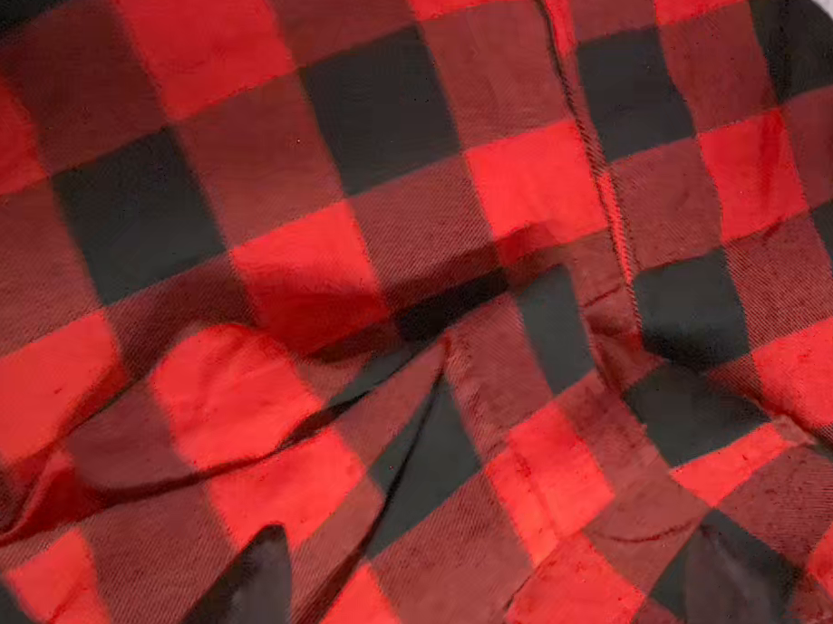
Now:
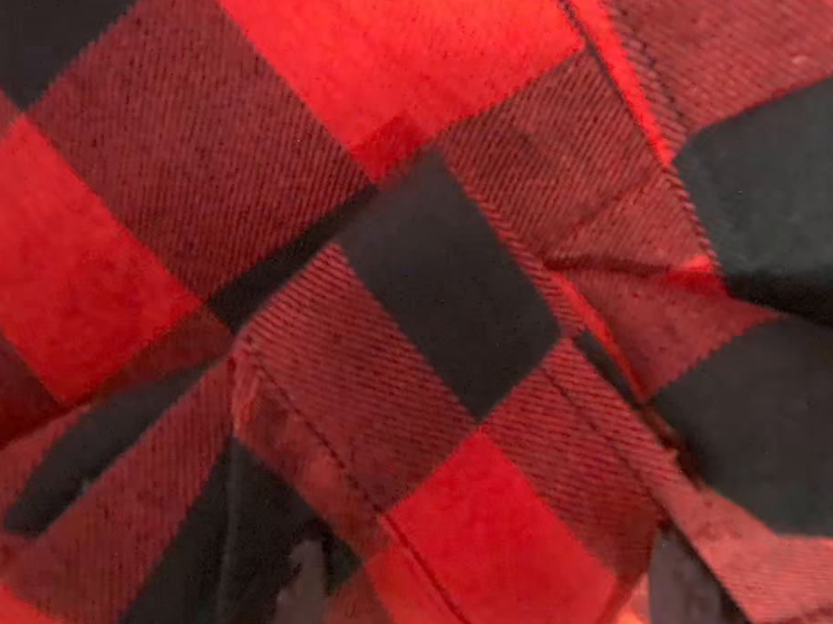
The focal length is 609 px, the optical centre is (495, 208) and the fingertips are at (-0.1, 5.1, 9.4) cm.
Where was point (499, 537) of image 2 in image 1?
[557, 449]
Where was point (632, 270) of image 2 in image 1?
[610, 331]
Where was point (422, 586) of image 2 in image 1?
[519, 471]
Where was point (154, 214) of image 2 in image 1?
[390, 261]
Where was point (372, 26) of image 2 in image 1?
[529, 200]
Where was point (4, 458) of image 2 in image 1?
[336, 367]
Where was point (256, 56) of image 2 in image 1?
[480, 201]
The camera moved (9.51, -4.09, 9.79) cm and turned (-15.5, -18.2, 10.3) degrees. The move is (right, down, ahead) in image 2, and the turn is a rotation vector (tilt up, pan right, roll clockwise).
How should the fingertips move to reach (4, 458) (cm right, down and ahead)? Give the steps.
In image 1: (336, 367)
Lens distortion: small
With the camera's turn undone = (336, 367) rotated by (15.5, 18.2, -10.3) degrees = (550, 204)
Parallax in x = 550 − 4 = 546 px
Pixels from centre = 550 − 495 = 55 px
Depth = (focal length × move right − pixels from centre × move ahead) ÷ parallax = (609 × 9.51 − 55 × 9.79) ÷ 546 = (5791.59 − 538.45) ÷ 546 = 5253.14 ÷ 546 = 9.6 cm
Right of the camera ≈ -7.7 cm
Down from the camera ≈ 3.7 cm
Offset = (right, down, depth) − fingertips = (-7.7, 3.7, 9.6) − (-0.1, 5.1, 9.4) = (-7.6, -1.4, 0.2) cm
If I closed now, would that point be between the fingertips? no
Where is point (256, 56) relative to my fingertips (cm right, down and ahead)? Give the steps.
In image 1: (480, 201)
Lens distortion: small
With the camera's turn undone = (480, 201) rotated by (15.5, 18.2, -10.3) degrees = (665, 11)
Parallax in x = 665 − 256 = 409 px
Pixels from centre = 665 − 495 = 170 px
Depth = (focal length × move right − pixels from centre × move ahead) ÷ parallax = (609 × 9.51 − 170 × 9.79) ÷ 409 = (5791.59 − 1664.3) ÷ 409 = 4127.29 ÷ 409 = 10.1 cm
Right of the camera = (x − centre x) × depth ÷ focal length = (256 − 495) × 10.1 ÷ 609 = -4.0 cm
Down from the camera = (y − centre y) × depth ÷ focal length = (56 − 208) × 10.1 ÷ 609 = -2.5 cm
Offset = (right, down, depth) − fingertips = (-4.0, -2.5, 10.1) − (-0.1, 5.1, 9.4) = (-3.9, -7.6, 0.7) cm
If I closed now, would that point be between the fingertips? no
